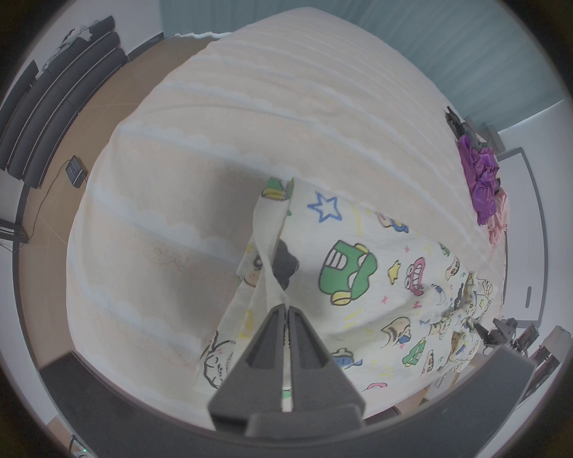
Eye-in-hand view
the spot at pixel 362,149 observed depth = 156 millimetres
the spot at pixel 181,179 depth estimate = 107 millimetres
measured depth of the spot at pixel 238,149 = 122 millimetres
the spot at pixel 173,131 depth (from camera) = 110 millimetres
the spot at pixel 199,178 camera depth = 111 millimetres
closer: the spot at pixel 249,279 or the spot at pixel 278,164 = The spot at pixel 249,279
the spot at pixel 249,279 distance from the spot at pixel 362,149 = 179 millimetres
